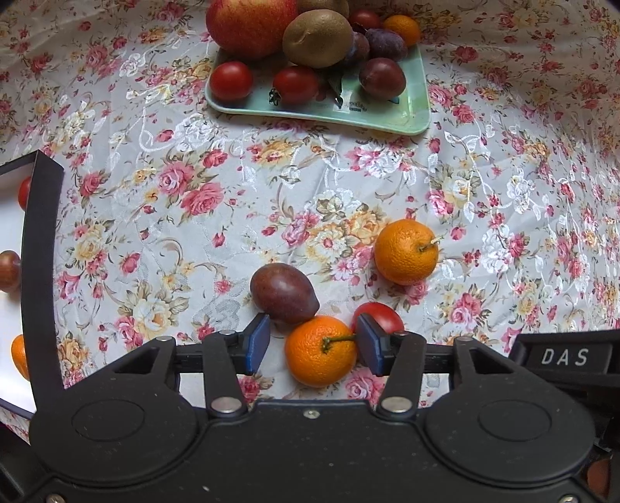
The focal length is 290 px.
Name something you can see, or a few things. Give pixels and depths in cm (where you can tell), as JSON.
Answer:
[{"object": "mandarin", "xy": [320, 351], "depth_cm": 15.3}, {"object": "box", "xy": [43, 217]}, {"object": "tomato", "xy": [379, 316]}, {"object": "plum", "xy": [283, 293], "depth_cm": 15.9}, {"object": "tray", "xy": [417, 101], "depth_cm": 21.6}]

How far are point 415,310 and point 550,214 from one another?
0.189 m

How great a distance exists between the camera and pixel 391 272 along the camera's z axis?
171 millimetres

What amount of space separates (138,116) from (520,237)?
0.349 m

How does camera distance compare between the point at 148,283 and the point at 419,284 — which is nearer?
the point at 148,283

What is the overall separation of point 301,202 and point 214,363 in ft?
0.443

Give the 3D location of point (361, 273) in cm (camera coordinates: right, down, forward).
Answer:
(3.2, 1.4, 19.2)

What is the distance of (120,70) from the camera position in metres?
0.197

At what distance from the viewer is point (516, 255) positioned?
20.9 centimetres

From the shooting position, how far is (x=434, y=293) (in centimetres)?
19.5

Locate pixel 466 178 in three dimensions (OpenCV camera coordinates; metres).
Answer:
(0.129, -0.062, 0.214)

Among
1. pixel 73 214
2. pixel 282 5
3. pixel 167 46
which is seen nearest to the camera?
pixel 282 5

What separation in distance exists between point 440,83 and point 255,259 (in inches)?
9.44

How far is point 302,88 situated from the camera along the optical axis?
7.30 inches

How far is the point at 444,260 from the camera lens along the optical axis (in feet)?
0.656

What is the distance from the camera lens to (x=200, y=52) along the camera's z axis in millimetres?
208

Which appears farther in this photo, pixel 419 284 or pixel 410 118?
pixel 410 118

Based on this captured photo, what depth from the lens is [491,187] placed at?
0.216 metres
